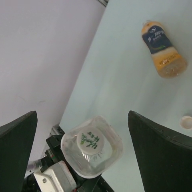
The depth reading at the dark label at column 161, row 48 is 15.6 in.
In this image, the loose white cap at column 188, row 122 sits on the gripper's right.
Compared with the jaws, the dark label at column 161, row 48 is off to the right.
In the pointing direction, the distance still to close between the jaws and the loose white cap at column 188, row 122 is 3.8 in.
